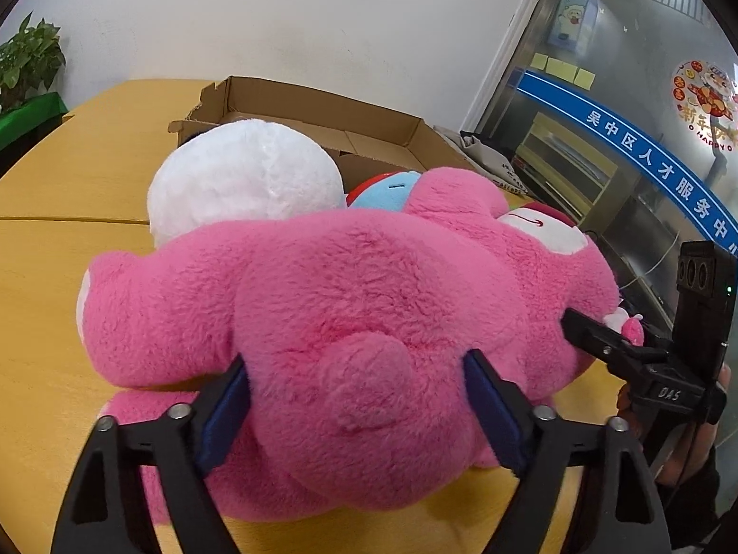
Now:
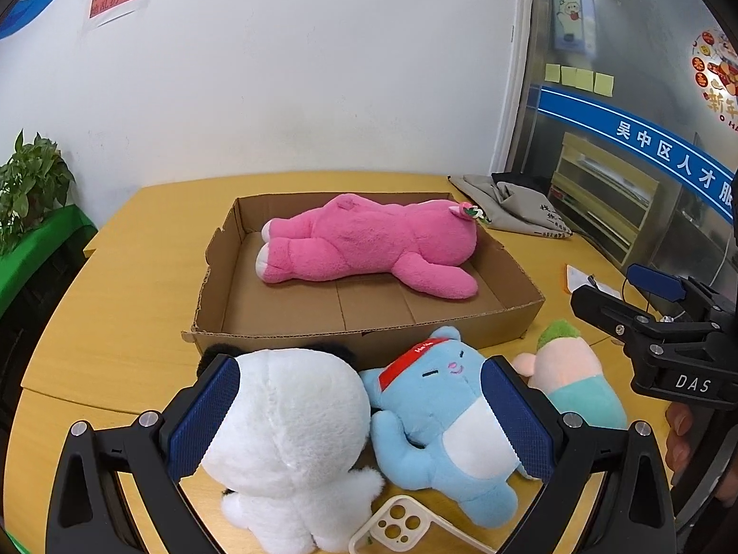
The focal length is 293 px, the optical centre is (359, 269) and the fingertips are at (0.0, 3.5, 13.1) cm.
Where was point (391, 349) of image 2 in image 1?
[358, 177]
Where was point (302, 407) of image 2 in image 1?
[295, 147]
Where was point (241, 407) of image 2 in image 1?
[236, 135]
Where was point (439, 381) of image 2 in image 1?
[405, 192]
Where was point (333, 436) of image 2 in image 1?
[319, 181]
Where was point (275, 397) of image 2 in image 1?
[273, 132]
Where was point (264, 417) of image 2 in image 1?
[258, 143]
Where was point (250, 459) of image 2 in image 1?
[231, 178]
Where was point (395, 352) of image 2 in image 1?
[362, 179]
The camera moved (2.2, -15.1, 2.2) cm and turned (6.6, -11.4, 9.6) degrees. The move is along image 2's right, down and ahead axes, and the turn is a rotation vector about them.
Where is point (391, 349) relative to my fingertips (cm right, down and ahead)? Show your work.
Match in image 1: (358, 177)
Lens distortion: small
With the camera's turn undone = (358, 177) rotated by (-6.6, 11.4, -9.6) degrees = (404, 208)
Parallax in y = 208 - 349 = -141 px
Pixels from centre = 208 - 269 = -61 px
Depth = (focal length * move down - pixels from centre * move ahead) / parallax = (293 * (-15.1) - (-61) * 2.2) / (-141) = (-4424.3 - (-134.2)) / (-141) = -4290.1 / (-141) = 30.4 cm
Right of the camera: about 3.4 cm
Down from the camera: about 8.5 cm
From the fingertips = (right, down, depth) - fingertips = (3.4, 8.5, 30.4) - (0.0, 3.5, 13.1) = (3.4, 5.0, 17.3) cm
Between the fingers? no
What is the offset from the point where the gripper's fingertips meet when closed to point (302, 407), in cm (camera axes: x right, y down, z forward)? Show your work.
Match in image 1: (295, 147)
Lens distortion: too large to triangulate
Depth by eye: about 18.1 cm
Right of the camera: about -3.9 cm
Down from the camera: about 9.3 cm
From the fingertips = (right, down, depth) - fingertips = (-3.9, 9.3, 18.1) - (0.0, 3.5, 13.1) = (-3.9, 5.8, 5.0) cm
Between the fingers? no
